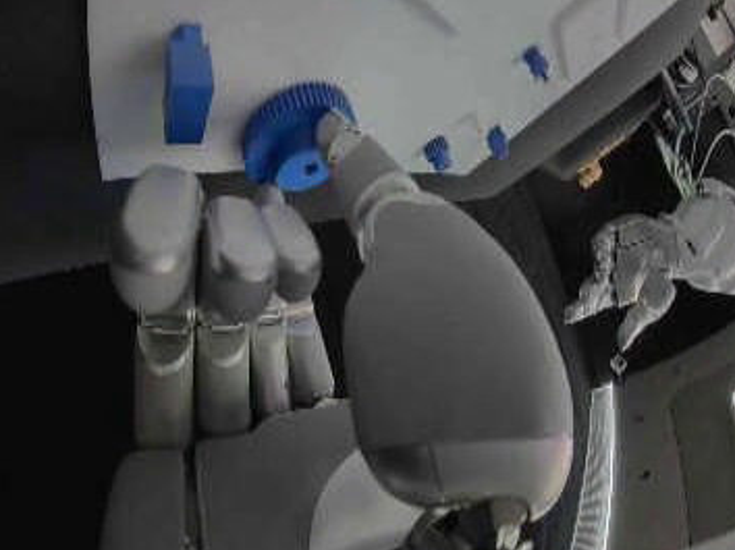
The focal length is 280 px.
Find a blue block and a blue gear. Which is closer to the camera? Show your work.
Blue block: pixel (187, 57), depth ≈ 6.6 cm
Blue gear: pixel (281, 138), depth ≈ 12.1 cm
Compare the depths: 6.6 < 12.1
Closer: blue block
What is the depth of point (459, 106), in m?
0.19
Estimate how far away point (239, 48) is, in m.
0.09
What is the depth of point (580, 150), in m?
0.98
